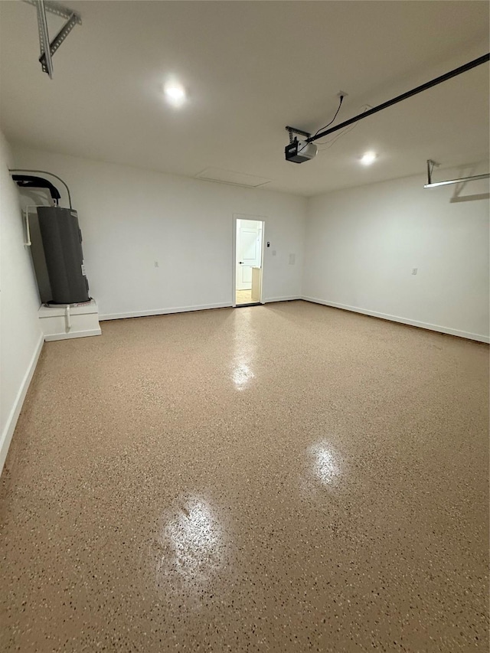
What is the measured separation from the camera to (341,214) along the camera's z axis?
222 inches

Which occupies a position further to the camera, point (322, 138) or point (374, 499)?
point (322, 138)

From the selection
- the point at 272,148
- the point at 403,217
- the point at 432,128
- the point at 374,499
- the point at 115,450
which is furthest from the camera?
the point at 403,217

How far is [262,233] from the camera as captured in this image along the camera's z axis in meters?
5.96

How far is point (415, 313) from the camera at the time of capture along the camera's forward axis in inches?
185

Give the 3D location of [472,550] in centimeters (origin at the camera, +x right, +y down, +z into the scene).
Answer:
(107, 106, 121)

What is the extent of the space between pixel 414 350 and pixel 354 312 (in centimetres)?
212

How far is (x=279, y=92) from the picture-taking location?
2.14m

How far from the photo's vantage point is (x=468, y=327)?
4090 mm

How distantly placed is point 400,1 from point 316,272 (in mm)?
5197

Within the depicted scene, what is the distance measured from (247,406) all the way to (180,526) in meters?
1.08

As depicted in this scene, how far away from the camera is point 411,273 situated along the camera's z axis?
183 inches

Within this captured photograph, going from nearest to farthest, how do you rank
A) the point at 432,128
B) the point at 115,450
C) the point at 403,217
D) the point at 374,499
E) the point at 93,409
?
the point at 374,499
the point at 115,450
the point at 93,409
the point at 432,128
the point at 403,217

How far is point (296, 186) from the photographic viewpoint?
530 centimetres

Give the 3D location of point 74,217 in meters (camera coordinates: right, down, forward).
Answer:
(-2.43, -1.55, 3.64)

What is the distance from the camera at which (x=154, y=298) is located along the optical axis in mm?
5035

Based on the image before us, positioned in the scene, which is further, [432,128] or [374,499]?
[432,128]

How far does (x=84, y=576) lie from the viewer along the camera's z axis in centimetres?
106

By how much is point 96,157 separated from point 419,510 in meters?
5.43

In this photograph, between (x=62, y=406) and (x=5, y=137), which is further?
(x=5, y=137)

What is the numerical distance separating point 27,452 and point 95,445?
41cm

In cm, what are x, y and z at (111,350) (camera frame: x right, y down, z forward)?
(-177, 32, 337)

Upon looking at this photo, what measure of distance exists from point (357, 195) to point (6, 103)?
5440mm
